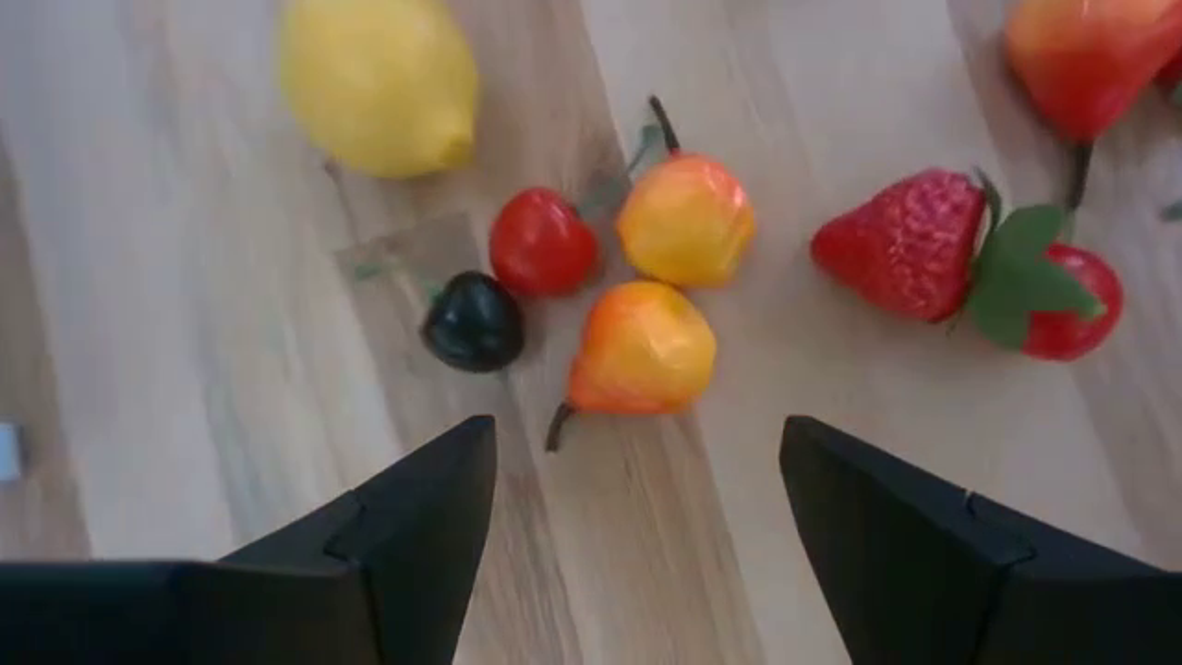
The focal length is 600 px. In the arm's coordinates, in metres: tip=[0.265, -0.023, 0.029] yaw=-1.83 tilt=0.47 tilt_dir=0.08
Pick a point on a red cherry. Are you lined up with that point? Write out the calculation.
Red cherry: pixel (540, 242)
Going straight down, the gripper lands at: (663, 428)
Offset right in the image ≈ -0.026 m
Offset up in the image ≈ 0.043 m
Image right, in the arm's axes = (cos(yaw), sin(yaw)) = (cos(-1.83), sin(-1.83)) = (-0.256, -0.967)
Image up, in the arm's axes = (-sin(yaw), cos(yaw)) = (0.967, -0.256)
Move = offset right × image right + offset up × image up = -0.026 × (-0.256, -0.967) + 0.043 × (0.967, -0.256) = (0.048, 0.014) m
New position = tip + move = (0.265, -0.023) + (0.048, 0.014) = (0.313, -0.009) m
Distance to move = √(0.048² + 0.014²) = 0.050 m
Lined up (within 0.02 m)? 0.050 ≥ 0.02, so no
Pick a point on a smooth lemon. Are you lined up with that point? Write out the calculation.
Smooth lemon: pixel (379, 84)
Going straight down, the gripper lands at: (663, 428)
Offset right in the image ≈ -0.057 m
Offset up in the image ≈ 0.074 m
Image right, in the arm's axes = (cos(yaw), sin(yaw)) = (cos(-1.83), sin(-1.83)) = (-0.256, -0.967)
Image up, in the arm's axes = (-sin(yaw), cos(yaw)) = (0.967, -0.256)
Move = offset right × image right + offset up × image up = -0.057 × (-0.256, -0.967) + 0.074 × (0.967, -0.256) = (0.086, 0.036) m
New position = tip + move = (0.265, -0.023) + (0.086, 0.036) = (0.351, 0.013) m
Distance to move = √(0.086² + 0.036²) = 0.093 m
Lined up (within 0.02 m)? 0.093 ≥ 0.02, so no
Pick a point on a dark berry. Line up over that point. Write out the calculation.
Dark berry: pixel (475, 322)
Going straight down, the gripper lands at: (663, 428)
Offset right in the image ≈ -0.042 m
Offset up in the image ≈ 0.025 m
Image right, in the arm's axes = (cos(yaw), sin(yaw)) = (cos(-1.83), sin(-1.83)) = (-0.256, -0.967)
Image up, in the arm's axes = (-sin(yaw), cos(yaw)) = (0.967, -0.256)
Move = offset right × image right + offset up × image up = -0.042 × (-0.256, -0.967) + 0.025 × (0.967, -0.256) = (0.035, 0.034) m
New position = tip + move = (0.265, -0.023) + (0.035, 0.034) = (0.300, 0.011) m
Distance to move = √(0.035² + 0.034²) = 0.049 m
Lined up before the move (within 0.02 m)? 0.049 ≥ 0.02, so no
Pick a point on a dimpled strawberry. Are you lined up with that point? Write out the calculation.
Dimpled strawberry: pixel (905, 244)
Going straight down, the gripper lands at: (663, 428)
Offset right in the image ≈ 0.053 m
Offset up in the image ≈ 0.040 m
Image right, in the arm's axes = (cos(yaw), sin(yaw)) = (cos(-1.83), sin(-1.83)) = (-0.256, -0.967)
Image up, in the arm's axes = (-sin(yaw), cos(yaw)) = (0.967, -0.256)
Move = offset right × image right + offset up × image up = 0.053 × (-0.256, -0.967) + 0.040 × (0.967, -0.256) = (0.025, -0.061) m
New position = tip + move = (0.265, -0.023) + (0.025, -0.061) = (0.290, -0.084) m
Distance to move = √(0.025² + (-0.061)²) = 0.066 m
Lined up (within 0.02 m)? 0.066 ≥ 0.02, so no
